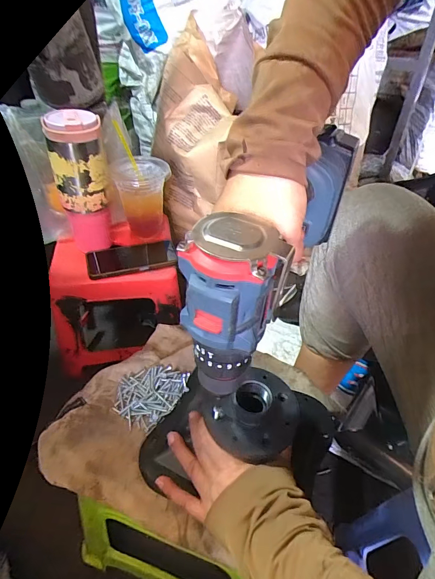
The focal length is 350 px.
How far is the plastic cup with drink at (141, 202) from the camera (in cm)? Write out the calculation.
Endpoints: (141, 156), (141, 239)
Physical span ≈ 16.4 cm
Span in the image = 239 - 156 = 83 px
Distance = focal length * physical span / span in the image = 350 * 16.4 / 83 = 69.2 cm
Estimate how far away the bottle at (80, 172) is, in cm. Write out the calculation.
Endpoints: (69, 109), (89, 252)
Physical span ≈ 24.9 cm
Span in the image = sqrt((89 - 69)^2 + (252 - 109)^2) = 144 px
Distance = focal length * physical span / span in the image = 350 * 24.9 / 144 = 60.5 cm
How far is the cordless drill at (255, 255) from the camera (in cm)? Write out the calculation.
Endpoints: (351, 136), (202, 386)
Physical span ≈ 23.8 cm
Span in the image = sqrt((351 - 202)^2 + (386 - 136)^2) = 291 px
Distance = focal length * physical span / span in the image = 350 * 23.8 / 291 = 28.6 cm
